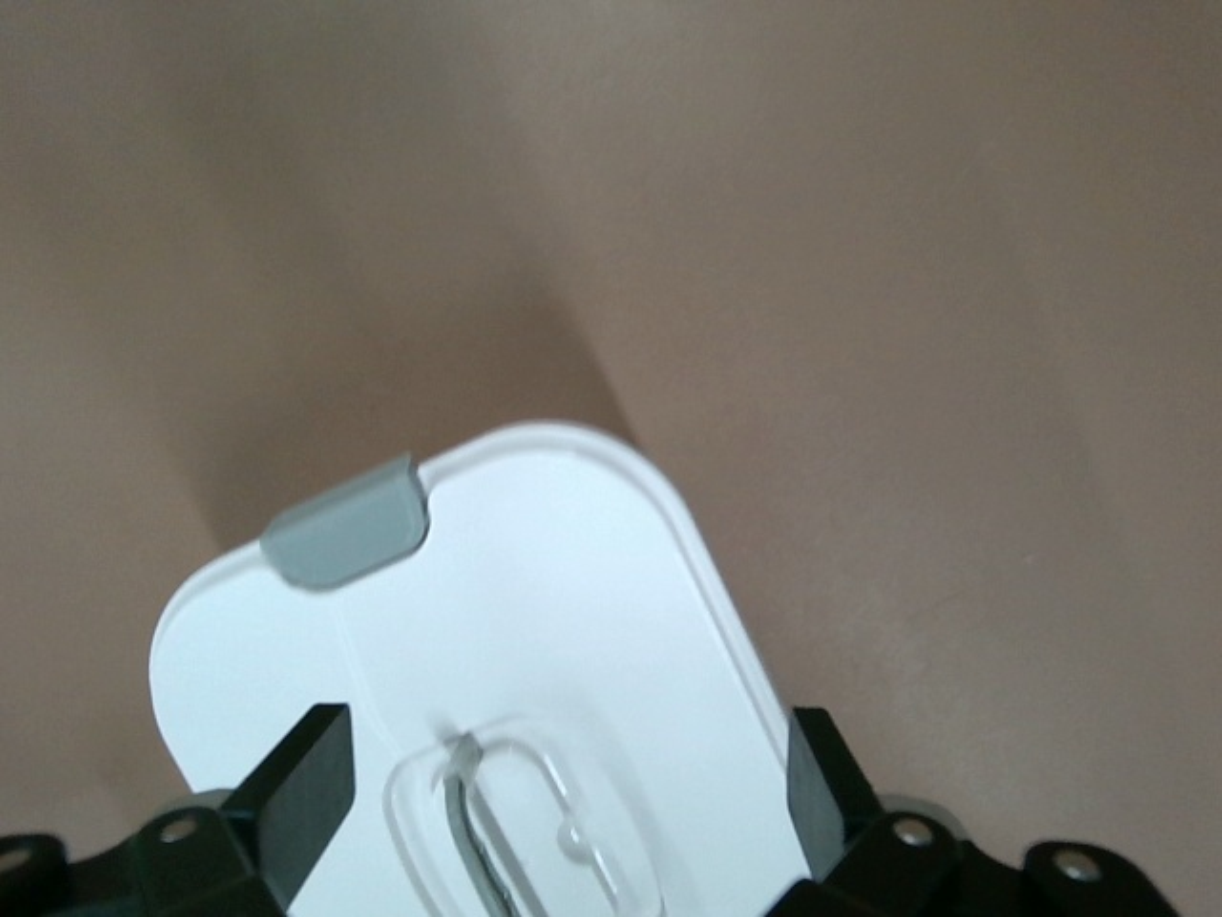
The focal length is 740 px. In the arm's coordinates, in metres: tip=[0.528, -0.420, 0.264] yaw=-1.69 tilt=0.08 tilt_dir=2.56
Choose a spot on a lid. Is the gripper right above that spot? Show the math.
Lid: at (537, 575)
Going straight down, the gripper lands at: (600, 584)
Error right in the image ≈ -0.024 m
Error up in the image ≈ 0.003 m
Image right, in the arm's axes = (cos(yaw), sin(yaw)) = (cos(-1.69), sin(-1.69)) = (-0.119, -0.993)
Image up, in the arm's axes = (-sin(yaw), cos(yaw)) = (0.993, -0.119)
Move = error right × image right + error up × image up = -0.024 × (-0.119, -0.993) + 0.003 × (0.993, -0.119) = (0.006, 0.023) m
New position = tip + move = (0.528, -0.420) + (0.006, 0.023) = (0.534, -0.397) m
Distance to move = √(0.006² + 0.023²) = 0.024 m
Lined up (within 0.02 m)? 0.024 ≥ 0.02, so no
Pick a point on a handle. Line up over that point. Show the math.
Handle: at (470, 830)
Going straight down, the gripper lands at: (600, 584)
Error right in the image ≈ -0.054 m
Error up in the image ≈ -0.103 m
Image right, in the arm's axes = (cos(yaw), sin(yaw)) = (cos(-1.69), sin(-1.69)) = (-0.119, -0.993)
Image up, in the arm's axes = (-sin(yaw), cos(yaw)) = (0.993, -0.119)
Move = error right × image right + error up × image up = -0.054 × (-0.119, -0.993) + (-0.103) × (0.993, -0.119) = (-0.096, 0.066) m
New position = tip + move = (0.528, -0.420) + (-0.096, 0.066) = (0.432, -0.354) m
Distance to move = √((-0.096)² + 0.066²) = 0.116 m
Lined up before moving (within 0.02 m)? 0.116 ≥ 0.02, so no
